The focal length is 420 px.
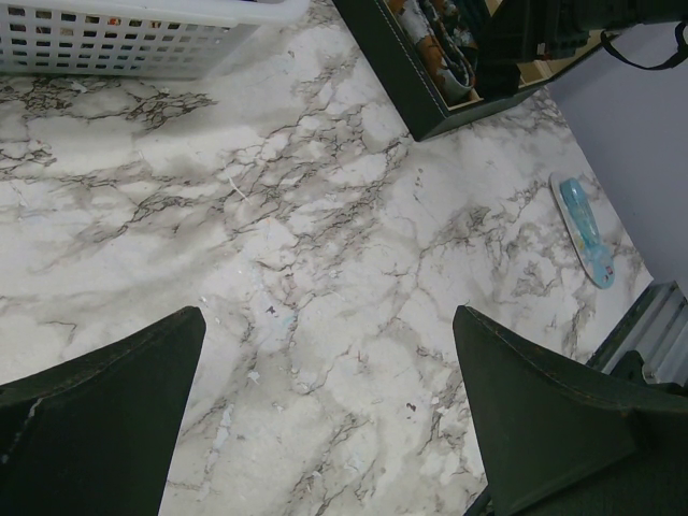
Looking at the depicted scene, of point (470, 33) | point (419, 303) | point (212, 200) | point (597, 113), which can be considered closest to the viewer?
point (212, 200)

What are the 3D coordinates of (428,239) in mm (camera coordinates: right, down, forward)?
(78, -23, 407)

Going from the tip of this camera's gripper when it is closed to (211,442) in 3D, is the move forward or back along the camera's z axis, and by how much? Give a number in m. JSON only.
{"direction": "forward", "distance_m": 0.102}

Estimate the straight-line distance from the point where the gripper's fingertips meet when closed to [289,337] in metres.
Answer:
0.157

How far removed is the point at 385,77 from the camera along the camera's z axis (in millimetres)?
437

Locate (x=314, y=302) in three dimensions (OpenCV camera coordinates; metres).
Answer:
(-0.025, 0.030, 0.318)

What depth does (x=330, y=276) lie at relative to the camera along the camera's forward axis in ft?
1.095

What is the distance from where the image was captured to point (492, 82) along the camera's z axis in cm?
44.4

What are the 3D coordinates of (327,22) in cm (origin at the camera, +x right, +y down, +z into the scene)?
(-2.1, -24.8, 43.0)

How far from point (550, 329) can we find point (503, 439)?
1.327 feet

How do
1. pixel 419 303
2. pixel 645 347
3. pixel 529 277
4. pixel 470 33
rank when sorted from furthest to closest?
pixel 645 347, pixel 529 277, pixel 470 33, pixel 419 303

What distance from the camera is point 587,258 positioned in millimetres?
550

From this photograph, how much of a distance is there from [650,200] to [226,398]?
0.680 meters

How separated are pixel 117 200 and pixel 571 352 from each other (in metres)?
0.470

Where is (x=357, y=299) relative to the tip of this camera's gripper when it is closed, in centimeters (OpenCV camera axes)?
(1.5, 1.0, 19.1)

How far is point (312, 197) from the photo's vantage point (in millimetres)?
349

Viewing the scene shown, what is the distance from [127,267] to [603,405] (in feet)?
0.855

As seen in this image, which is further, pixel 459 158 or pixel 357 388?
pixel 459 158

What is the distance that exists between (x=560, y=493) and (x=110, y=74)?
0.343m

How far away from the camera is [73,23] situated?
21.2 cm

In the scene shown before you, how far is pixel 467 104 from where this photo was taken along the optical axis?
0.430 m

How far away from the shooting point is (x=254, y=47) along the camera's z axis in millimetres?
367

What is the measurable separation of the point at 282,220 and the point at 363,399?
149mm

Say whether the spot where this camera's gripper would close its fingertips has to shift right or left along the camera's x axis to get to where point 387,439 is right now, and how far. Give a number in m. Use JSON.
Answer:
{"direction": "right", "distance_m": 0.037}

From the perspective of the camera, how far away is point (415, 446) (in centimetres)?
32.6

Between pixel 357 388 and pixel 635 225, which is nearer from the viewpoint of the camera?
pixel 357 388
